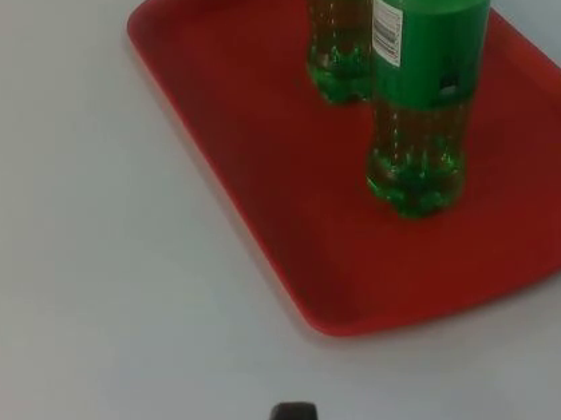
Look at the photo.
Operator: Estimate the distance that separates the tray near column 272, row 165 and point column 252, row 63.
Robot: approximately 4.3in
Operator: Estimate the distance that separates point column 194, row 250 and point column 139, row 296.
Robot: approximately 1.8in
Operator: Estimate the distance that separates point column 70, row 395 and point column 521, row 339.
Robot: approximately 9.8in
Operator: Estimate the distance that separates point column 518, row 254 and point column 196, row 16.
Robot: approximately 12.9in
